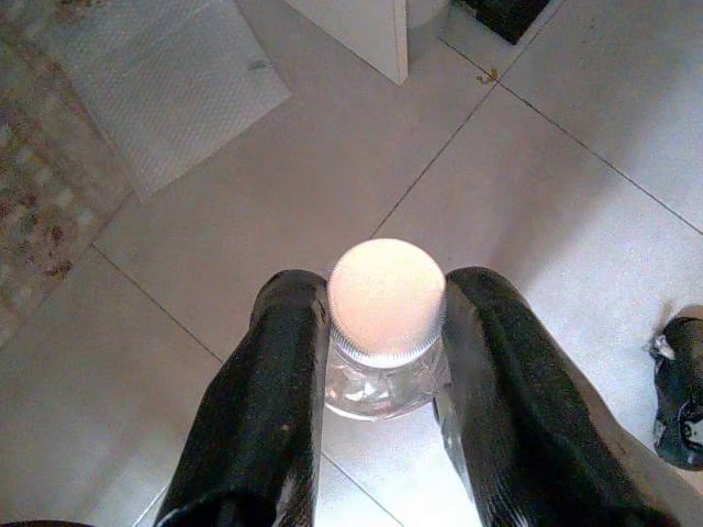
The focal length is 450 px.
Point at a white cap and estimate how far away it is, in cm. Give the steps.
Location: (387, 284)
Edges: (386, 239), (386, 367)
Span in the image = 367 - 239 = 128 px
Actual span ≈ 2.8 cm
Distance = focal length × actual span / span in the image = 450 × 2.8 / 128 = 9.8 cm
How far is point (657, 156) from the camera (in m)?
0.611
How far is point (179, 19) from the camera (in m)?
0.700
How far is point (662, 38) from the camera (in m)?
0.615
